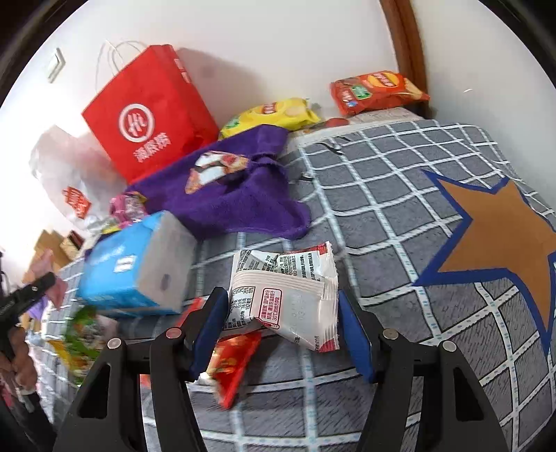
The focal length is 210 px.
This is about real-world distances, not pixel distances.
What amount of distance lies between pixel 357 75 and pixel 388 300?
48.1cm

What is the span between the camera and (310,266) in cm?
11.7

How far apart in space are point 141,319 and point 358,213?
227 mm

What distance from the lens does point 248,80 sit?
1.190 feet

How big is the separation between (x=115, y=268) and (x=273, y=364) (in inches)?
5.96

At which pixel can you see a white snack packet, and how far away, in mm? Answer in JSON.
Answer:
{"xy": [288, 292], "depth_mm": 105}

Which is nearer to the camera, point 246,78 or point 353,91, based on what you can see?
point 353,91

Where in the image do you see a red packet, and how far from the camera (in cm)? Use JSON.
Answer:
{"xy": [233, 365], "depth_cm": 10.9}

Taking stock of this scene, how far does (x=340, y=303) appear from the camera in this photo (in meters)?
0.103

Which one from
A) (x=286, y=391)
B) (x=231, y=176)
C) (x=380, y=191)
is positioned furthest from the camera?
(x=231, y=176)

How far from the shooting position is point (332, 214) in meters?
0.173

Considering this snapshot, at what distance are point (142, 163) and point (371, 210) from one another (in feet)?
1.452

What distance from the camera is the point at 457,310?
3.47 inches

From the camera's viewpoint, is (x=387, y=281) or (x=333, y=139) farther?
(x=333, y=139)

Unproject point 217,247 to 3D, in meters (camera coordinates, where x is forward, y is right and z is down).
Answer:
(0.202, -0.063, 0.011)

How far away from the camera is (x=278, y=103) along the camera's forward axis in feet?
1.197

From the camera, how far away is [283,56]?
0.327m

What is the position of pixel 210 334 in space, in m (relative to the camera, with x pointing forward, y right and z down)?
(0.080, -0.031, 0.041)

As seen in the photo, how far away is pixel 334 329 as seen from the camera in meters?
0.096
